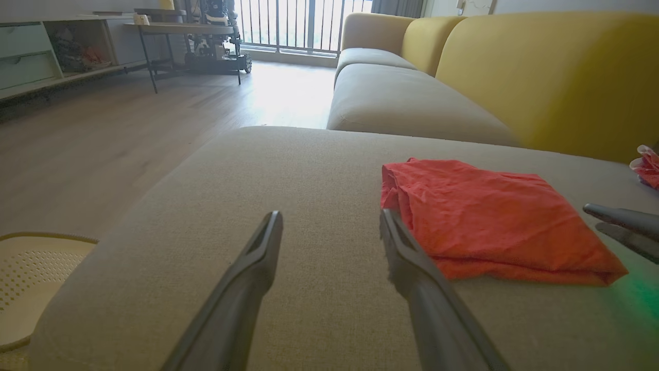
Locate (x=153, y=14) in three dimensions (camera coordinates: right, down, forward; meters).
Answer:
(-1.620, -1.672, 2.215)

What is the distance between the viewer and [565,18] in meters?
0.680

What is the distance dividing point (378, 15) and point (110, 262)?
2.994 meters

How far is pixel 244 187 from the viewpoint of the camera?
0.324 metres

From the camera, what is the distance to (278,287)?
219 mm

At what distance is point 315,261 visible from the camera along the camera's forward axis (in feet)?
0.787

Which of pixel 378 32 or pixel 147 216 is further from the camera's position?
pixel 378 32

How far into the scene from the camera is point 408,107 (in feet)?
2.463

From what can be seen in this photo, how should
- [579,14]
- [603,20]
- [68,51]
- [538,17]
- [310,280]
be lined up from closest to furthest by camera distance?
[310,280], [603,20], [579,14], [538,17], [68,51]

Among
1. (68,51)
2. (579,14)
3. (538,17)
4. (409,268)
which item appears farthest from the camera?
(68,51)

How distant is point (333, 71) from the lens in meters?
3.181

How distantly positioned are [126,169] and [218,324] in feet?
4.285

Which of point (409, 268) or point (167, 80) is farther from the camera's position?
point (167, 80)

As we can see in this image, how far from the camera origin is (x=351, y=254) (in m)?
0.249

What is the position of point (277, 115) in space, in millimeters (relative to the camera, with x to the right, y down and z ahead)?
(-356, -554, 1720)

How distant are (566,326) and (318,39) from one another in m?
4.033

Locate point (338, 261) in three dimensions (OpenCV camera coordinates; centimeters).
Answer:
(0.8, 6.3, 24.1)

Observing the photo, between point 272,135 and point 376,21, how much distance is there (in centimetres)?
265.5

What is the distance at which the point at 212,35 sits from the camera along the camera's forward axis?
2564 millimetres

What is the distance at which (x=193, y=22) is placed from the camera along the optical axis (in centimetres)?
247.6

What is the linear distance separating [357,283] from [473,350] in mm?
179

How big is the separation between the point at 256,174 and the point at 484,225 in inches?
11.18

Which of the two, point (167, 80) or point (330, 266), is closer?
point (330, 266)
